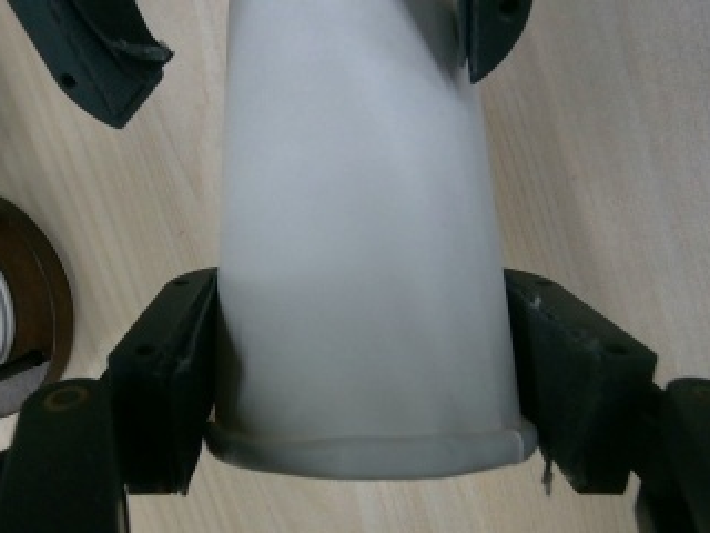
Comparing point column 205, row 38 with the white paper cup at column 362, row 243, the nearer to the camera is the white paper cup at column 362, row 243.
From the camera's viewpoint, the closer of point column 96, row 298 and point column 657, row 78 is point column 657, row 78.
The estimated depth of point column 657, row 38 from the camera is 5.9 inches.
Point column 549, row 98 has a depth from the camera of 6.2 inches.
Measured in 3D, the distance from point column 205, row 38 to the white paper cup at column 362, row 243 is 5.8 inches.
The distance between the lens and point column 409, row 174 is 2.7 inches.
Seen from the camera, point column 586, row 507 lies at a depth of 6.9 inches.
